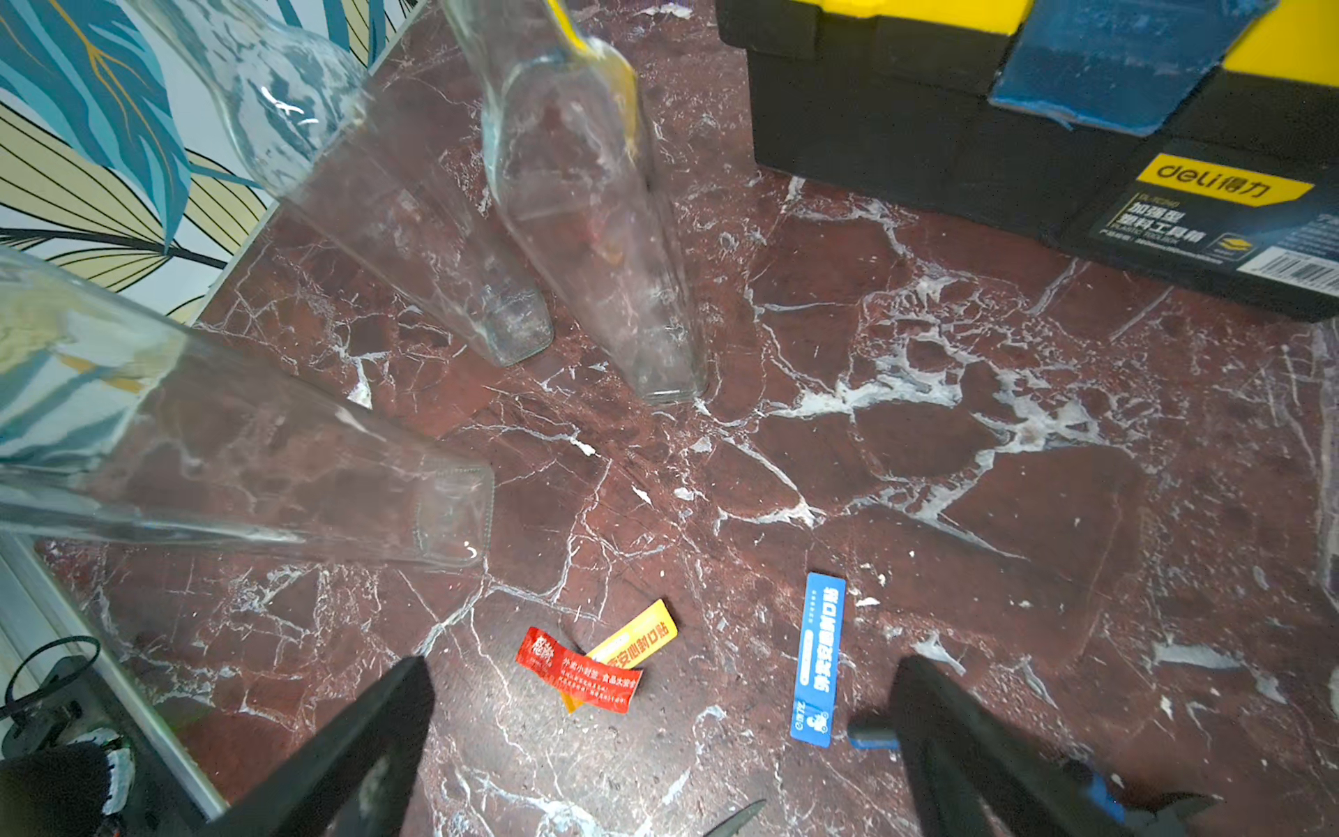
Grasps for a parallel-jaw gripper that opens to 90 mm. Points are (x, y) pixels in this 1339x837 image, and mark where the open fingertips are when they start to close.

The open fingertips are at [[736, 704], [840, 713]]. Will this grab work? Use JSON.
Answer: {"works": false, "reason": "finger_hits_object"}

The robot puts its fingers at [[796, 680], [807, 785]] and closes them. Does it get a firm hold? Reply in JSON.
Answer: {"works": false, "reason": "misses"}

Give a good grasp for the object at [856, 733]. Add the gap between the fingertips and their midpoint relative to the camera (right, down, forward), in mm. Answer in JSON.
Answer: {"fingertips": [[857, 693], [871, 767]], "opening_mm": 31, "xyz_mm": [108, 154, 244]}

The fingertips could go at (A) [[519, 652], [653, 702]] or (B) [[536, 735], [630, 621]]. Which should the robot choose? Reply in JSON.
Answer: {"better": "A", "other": "slips"}

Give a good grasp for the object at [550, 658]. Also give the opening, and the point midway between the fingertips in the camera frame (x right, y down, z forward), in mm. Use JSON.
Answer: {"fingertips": [[523, 676], [560, 608]], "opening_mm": 42, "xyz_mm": [-71, 131, 289]}

